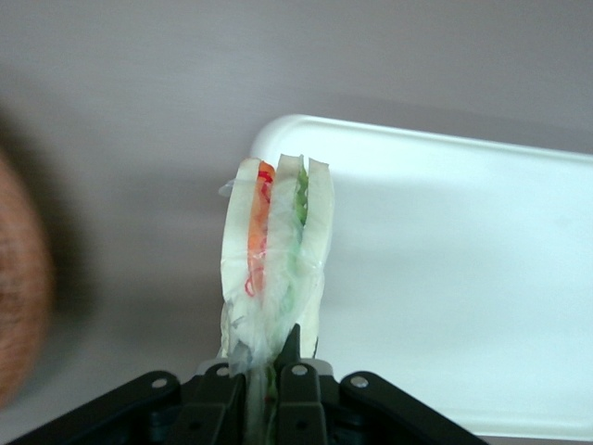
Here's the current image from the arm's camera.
Input: Is the sandwich seen at (278, 247) nearer to the camera than the cream tray seen at (462, 278), or the other way round?
Output: sandwich
Input: What's the range from the camera to the point at (323, 387) (millimetres)? Roughly is fine. Leave out the unit.
Output: 115
Input: Checking: how far is the cream tray seen at (462, 278) from the sandwich seen at (278, 247) (millimetres)? Roughly is fine. Leave out the unit.
Output: 221
Input: Of the point at (215, 402) and the point at (139, 14), which is a longer way from the camera?
Output: point at (139, 14)
